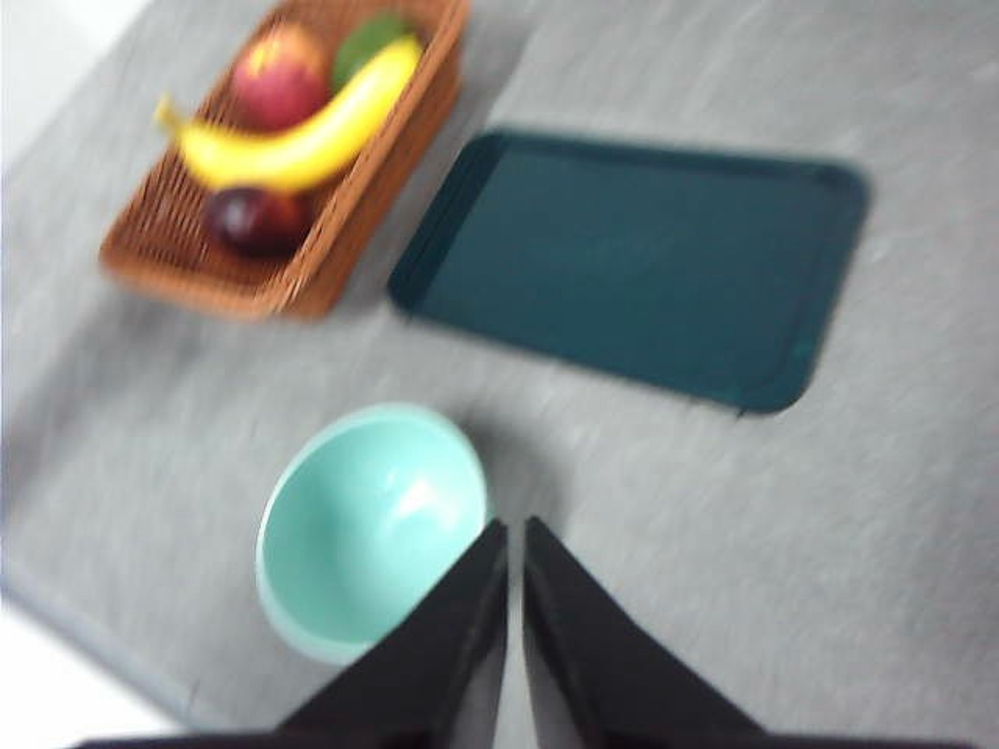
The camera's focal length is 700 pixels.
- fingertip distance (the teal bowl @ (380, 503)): 28cm
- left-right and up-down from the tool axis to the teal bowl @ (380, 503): 7cm left, then 14cm down
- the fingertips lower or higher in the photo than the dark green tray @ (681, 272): lower
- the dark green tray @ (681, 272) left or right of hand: right
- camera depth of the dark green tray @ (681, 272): 40cm
